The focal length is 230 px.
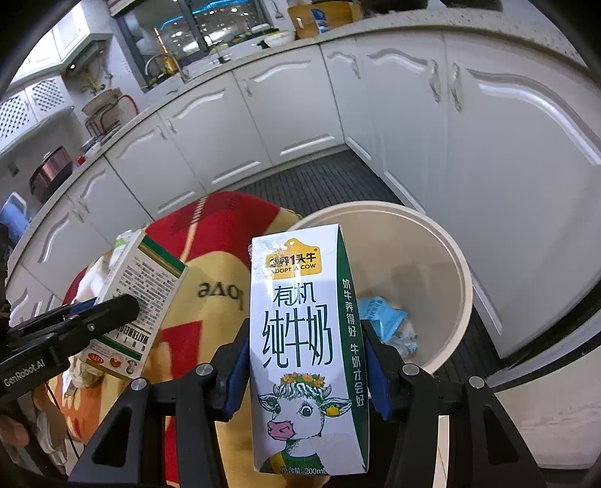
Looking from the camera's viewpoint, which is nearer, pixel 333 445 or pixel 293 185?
pixel 333 445

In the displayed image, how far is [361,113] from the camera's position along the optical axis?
82.6cm

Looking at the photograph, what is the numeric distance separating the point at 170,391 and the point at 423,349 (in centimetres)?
43.0

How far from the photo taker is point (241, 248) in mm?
278

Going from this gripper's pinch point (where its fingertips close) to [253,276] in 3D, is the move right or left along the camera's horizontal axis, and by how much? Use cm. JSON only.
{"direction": "left", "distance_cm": 2.5}

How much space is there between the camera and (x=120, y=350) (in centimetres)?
11.3

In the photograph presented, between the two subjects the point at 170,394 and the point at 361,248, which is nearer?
the point at 170,394

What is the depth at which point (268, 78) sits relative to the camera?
0.888m

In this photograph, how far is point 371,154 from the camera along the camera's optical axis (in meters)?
0.952

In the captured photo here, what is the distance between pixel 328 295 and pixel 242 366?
0.156 ft

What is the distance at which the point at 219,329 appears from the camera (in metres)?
0.197

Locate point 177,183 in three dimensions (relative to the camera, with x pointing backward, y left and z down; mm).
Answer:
(-1234, 779, -523)

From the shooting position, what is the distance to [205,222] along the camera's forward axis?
0.974 ft

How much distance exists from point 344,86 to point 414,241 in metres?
0.954

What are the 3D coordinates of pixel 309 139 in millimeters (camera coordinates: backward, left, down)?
(-1221, -43, -751)

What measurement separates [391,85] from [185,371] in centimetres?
80.5

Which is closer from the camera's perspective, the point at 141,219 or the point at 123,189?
the point at 123,189

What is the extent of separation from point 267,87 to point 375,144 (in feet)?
2.112

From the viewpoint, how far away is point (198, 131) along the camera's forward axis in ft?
3.373

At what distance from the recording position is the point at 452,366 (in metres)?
0.492

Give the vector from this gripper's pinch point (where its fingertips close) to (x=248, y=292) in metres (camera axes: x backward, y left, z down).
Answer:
(-0.127, 0.062, -0.008)

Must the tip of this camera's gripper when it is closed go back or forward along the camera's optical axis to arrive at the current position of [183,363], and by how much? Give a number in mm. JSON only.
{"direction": "forward", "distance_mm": 49}

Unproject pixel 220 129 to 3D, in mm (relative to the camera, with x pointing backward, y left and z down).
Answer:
(-1053, 448, -754)

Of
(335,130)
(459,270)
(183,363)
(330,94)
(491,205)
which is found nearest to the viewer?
(183,363)

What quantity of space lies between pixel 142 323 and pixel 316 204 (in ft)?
3.335

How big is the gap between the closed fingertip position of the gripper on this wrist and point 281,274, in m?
0.041

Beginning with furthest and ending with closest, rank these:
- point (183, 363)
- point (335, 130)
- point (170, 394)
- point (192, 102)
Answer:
point (335, 130)
point (192, 102)
point (183, 363)
point (170, 394)
